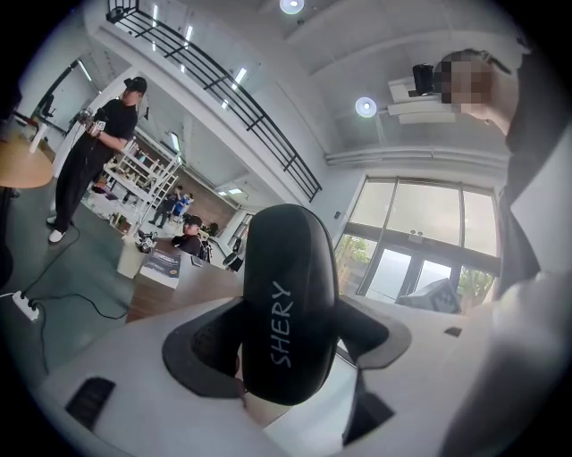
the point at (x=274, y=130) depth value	289cm
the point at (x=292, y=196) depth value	336cm
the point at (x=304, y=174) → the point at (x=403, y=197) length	268cm
